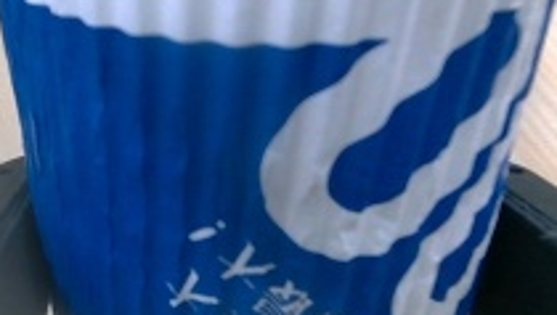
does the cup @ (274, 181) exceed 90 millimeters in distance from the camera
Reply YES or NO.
NO
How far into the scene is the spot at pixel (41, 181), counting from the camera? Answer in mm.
64 millimeters
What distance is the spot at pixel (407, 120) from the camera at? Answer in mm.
54 millimeters
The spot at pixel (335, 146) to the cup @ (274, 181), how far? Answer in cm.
0.6 centimeters
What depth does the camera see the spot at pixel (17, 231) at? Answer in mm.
71 millimeters
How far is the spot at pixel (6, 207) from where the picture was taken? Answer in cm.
7.2 centimeters
